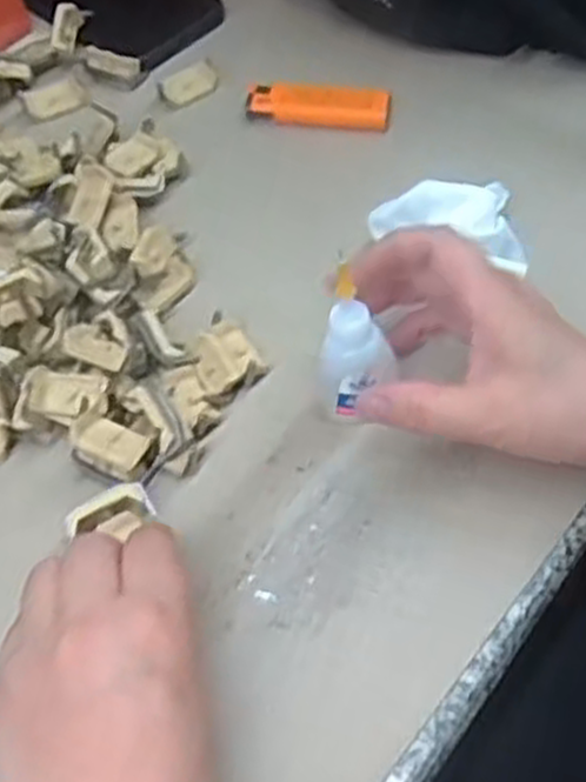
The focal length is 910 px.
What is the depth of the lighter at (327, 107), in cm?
52.0
